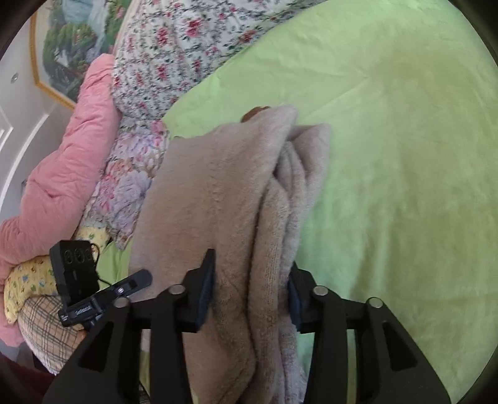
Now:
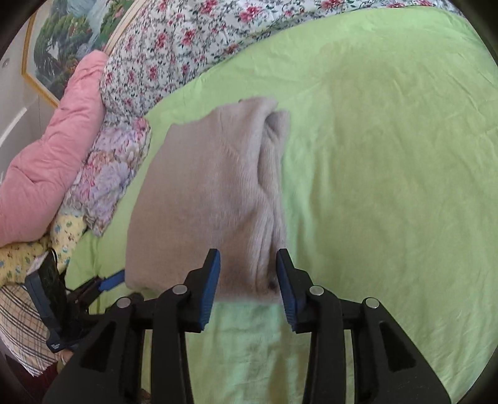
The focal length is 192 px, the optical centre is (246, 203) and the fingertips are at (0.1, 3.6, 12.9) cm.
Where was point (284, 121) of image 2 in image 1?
[321, 142]
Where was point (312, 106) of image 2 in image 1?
[364, 116]
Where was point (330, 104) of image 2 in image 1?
[390, 112]
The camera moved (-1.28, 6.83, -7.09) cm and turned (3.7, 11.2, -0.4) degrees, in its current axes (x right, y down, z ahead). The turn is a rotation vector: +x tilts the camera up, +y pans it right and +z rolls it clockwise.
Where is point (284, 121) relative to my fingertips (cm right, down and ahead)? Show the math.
In image 1: (321, 142)
Lens distortion: too large to triangulate
Estimated depth ≈ 22.4 cm
Right of the camera ≈ 4.7 cm
Down from the camera ≈ -10.5 cm
Offset = (right, down, depth) - fingertips = (4.7, -10.5, 22.4) - (0.1, 3.6, 12.9) = (4.6, -14.1, 9.5) cm
If I closed now, would that point be between the fingertips? no
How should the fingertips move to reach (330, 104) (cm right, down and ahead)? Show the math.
In image 1: (390, 112)
Lens distortion: too large to triangulate
Estimated depth ≈ 21.5 cm
Right of the camera ≈ 11.3 cm
Down from the camera ≈ -13.5 cm
Offset = (right, down, depth) - fingertips = (11.3, -13.5, 21.5) - (0.1, 3.6, 12.9) = (11.2, -17.1, 8.6) cm
If I closed now, would that point be between the fingertips? no
